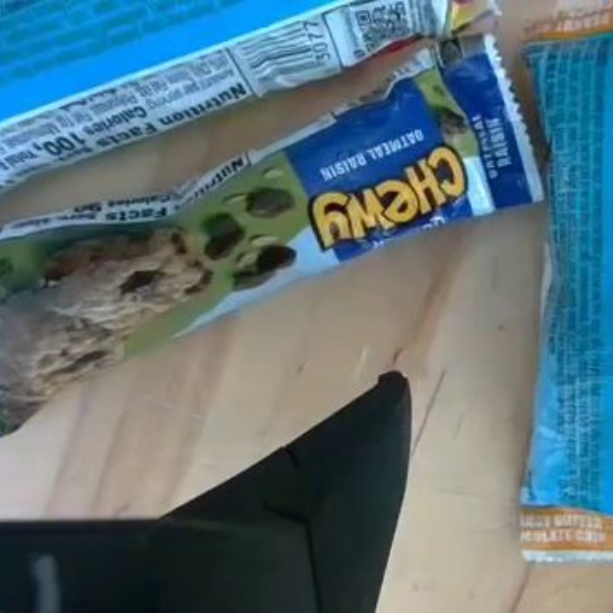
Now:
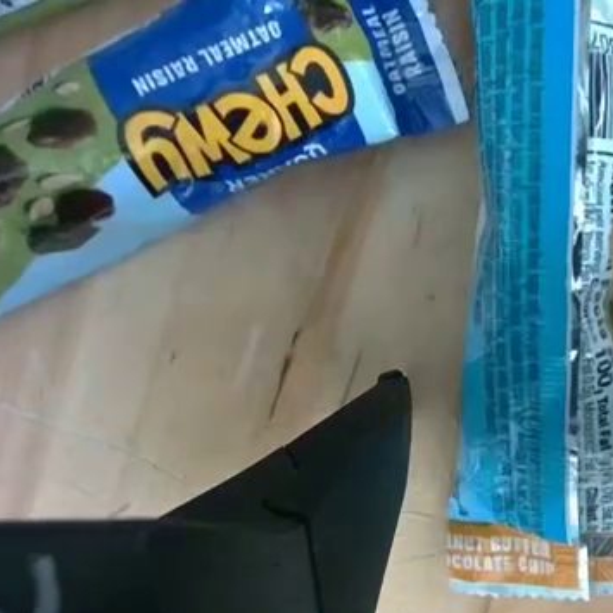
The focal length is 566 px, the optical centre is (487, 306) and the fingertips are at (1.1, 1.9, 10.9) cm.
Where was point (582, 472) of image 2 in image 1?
out of view
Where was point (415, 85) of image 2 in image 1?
[504, 171]
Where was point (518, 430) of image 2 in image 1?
[583, 432]
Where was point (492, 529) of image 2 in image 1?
[555, 509]
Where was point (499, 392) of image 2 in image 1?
[568, 403]
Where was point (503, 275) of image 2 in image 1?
[574, 319]
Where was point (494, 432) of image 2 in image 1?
[563, 434]
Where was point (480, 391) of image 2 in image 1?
[552, 402]
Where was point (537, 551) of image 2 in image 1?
[592, 524]
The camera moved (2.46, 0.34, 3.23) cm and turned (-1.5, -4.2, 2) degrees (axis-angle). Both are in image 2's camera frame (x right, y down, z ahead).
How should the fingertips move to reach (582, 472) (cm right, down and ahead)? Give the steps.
In image 1: out of view, so can't triangulate
Estimated depth ≈ 9.5 cm
Right of the camera = (x − centre x) × depth / focal length = (582 − 487) × 9.5 / 566 = 1.6 cm
Down from the camera = (y − centre y) × depth / focal length = (472 − 306) × 9.5 / 566 = 2.8 cm
From the fingertips = (right, down, depth) − fingertips = (1.6, 2.8, 9.5) − (1.1, 1.9, 10.9) = (0.5, 0.9, -1.4) cm
Between the fingers? yes
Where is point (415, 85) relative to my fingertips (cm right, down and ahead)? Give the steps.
In image 1: (504, 171)
Lens distortion: small
With the camera's turn undone = (504, 171) rotated by (1.5, 4.2, -2) degrees = (541, 153)
Parallax in x = 541 − 415 = 126 px
Pixels from centre = 541 − 487 = 54 px
Depth = (focal length × move right − pixels from centre × move ahead) / parallax = (566 × 2.46 − 54 × 3.23) / 126 = (1392.36 − 174.42) / 126 = 1217.94 / 126 = 9.7 cm
Right of the camera = (x − centre x) × depth / focal length = (415 − 487) × 9.7 / 566 = -1.2 cm
Down from the camera = (y − centre y) × depth / focal length = (85 − 306) × 9.7 / 566 = -3.8 cm
From the fingertips = (right, down, depth) − fingertips = (-1.2, -3.8, 9.7) − (1.1, 1.9, 10.9) = (-2.3, -5.7, -1.2) cm
Between the fingers? no
